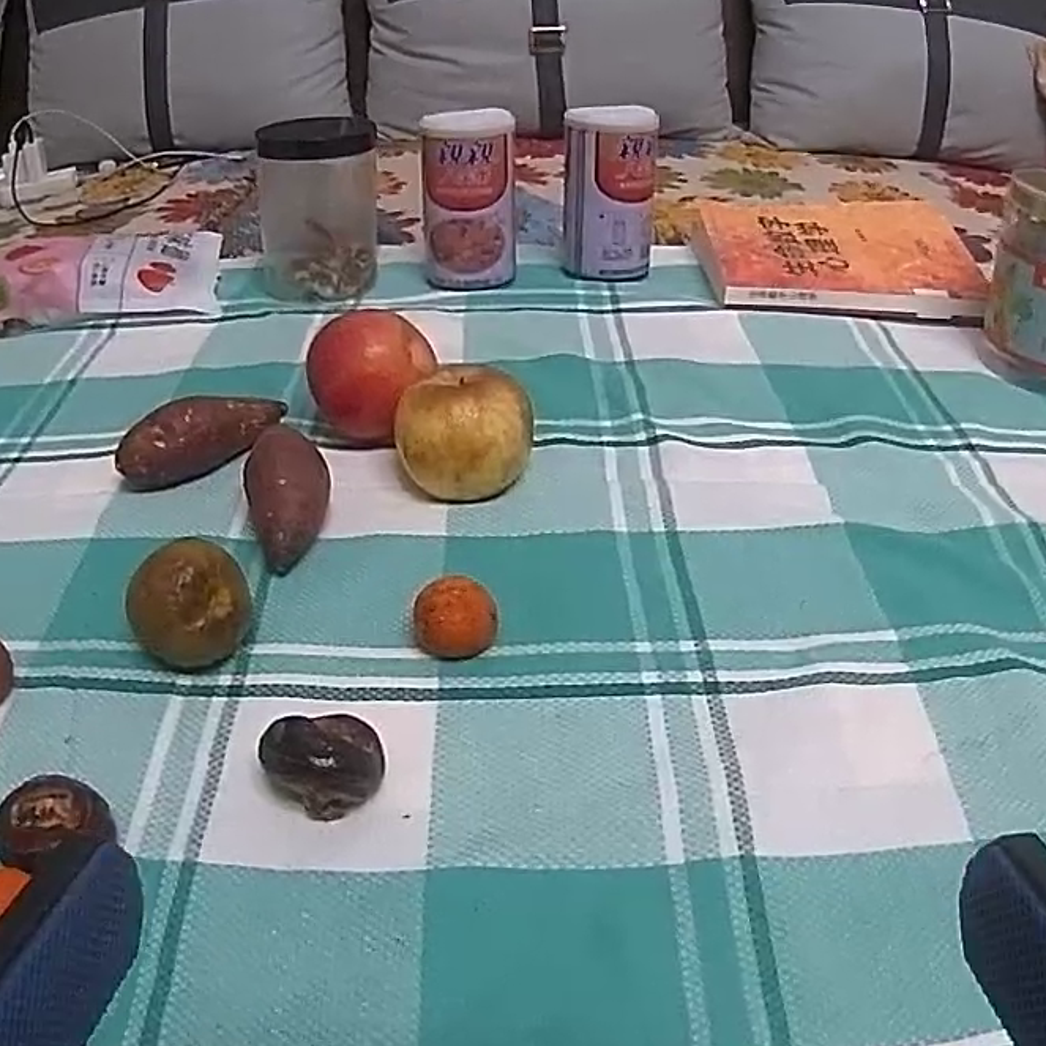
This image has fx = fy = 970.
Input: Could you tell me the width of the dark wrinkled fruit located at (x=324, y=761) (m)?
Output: About 0.036 meters.
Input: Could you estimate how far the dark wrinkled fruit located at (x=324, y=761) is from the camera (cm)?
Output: The camera is 29.3 centimeters from the dark wrinkled fruit located at (x=324, y=761).
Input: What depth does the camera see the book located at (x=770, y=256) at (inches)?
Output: Looks like 25.9 inches.
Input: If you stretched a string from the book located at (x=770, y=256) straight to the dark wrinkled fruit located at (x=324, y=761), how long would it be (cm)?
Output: roughly 51.5 centimeters
